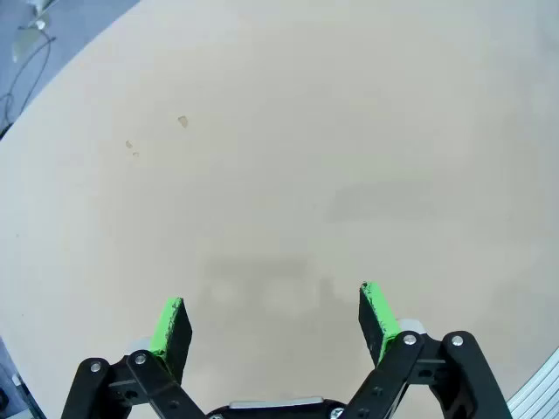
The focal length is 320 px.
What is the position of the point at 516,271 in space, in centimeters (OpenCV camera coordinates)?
(21.3, 5.2, 22.4)

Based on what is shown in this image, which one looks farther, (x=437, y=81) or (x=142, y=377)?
(x=437, y=81)

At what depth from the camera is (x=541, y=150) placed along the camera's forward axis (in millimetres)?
231

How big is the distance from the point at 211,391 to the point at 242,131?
230 millimetres

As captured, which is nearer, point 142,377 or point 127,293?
point 142,377

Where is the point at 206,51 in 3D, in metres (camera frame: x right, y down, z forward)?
(-0.071, -0.159, 0.277)

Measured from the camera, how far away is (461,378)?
3.01 inches

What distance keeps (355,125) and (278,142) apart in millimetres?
67

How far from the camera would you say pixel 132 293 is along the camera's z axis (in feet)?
0.85

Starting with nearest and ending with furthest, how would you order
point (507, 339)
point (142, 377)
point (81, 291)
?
1. point (142, 377)
2. point (507, 339)
3. point (81, 291)

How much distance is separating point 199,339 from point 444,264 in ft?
0.70

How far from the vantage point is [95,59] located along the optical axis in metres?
0.29

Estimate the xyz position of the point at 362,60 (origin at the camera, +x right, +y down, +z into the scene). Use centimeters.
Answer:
(7.5, -14.0, 25.9)

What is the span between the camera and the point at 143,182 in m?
0.27

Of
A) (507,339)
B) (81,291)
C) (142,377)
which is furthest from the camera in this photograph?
(81,291)

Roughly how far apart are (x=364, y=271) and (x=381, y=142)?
0.11m

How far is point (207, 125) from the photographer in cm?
26.8

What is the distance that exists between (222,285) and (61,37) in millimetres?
2115

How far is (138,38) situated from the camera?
290 millimetres

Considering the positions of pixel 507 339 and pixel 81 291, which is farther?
pixel 81 291

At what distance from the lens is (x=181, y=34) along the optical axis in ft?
0.93

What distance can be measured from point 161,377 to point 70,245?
0.851 ft

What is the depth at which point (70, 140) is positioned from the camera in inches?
11.27
